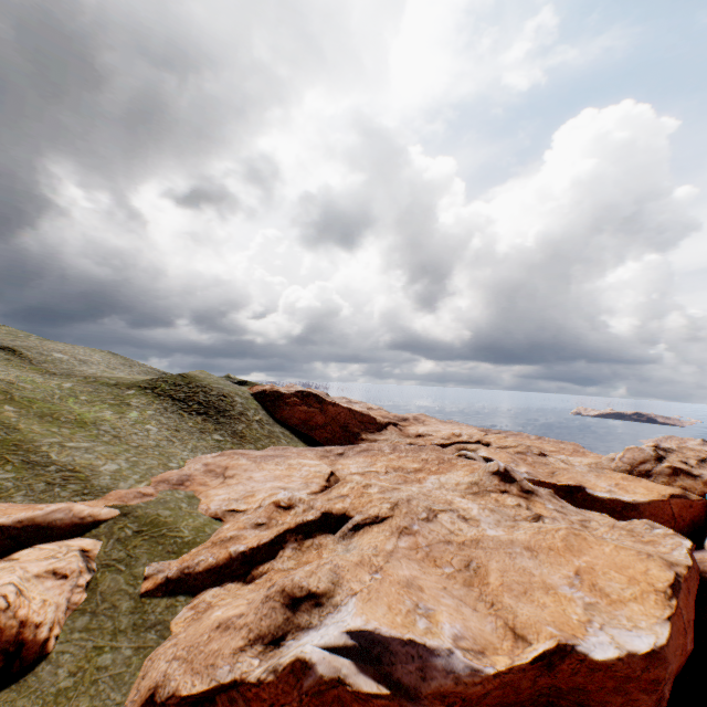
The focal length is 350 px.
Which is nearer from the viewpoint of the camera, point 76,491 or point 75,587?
point 75,587

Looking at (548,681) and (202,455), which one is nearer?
(548,681)

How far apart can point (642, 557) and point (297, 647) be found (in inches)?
823

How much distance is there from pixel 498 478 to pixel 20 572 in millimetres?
37488

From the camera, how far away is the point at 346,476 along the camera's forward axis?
3825 cm

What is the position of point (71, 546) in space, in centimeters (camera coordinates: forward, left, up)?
(2053, 1639, -1120)

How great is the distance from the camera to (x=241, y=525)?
977 inches

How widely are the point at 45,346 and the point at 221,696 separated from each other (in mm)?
74958

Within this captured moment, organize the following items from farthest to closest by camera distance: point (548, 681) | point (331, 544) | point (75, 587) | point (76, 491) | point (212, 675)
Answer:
1. point (76, 491)
2. point (331, 544)
3. point (75, 587)
4. point (548, 681)
5. point (212, 675)

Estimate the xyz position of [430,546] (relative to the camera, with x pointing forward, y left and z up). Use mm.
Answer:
(23078, -5012, -12585)

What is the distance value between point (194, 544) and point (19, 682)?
953 centimetres

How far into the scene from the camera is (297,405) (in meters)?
60.4

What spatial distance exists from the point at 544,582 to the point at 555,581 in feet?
1.95

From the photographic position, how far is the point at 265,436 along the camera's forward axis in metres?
49.1

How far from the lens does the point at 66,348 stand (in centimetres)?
7025

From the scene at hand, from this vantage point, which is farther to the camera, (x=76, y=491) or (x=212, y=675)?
(x=76, y=491)

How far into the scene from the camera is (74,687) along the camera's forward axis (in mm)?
14656

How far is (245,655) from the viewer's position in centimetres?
1438

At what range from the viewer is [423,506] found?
27.1 m

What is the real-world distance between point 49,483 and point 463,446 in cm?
4602

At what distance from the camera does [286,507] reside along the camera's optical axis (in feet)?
87.4

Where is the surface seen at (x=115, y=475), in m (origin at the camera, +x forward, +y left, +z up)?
(28.53, 19.21, -9.85)

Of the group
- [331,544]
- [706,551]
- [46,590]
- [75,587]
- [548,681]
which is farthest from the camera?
[706,551]
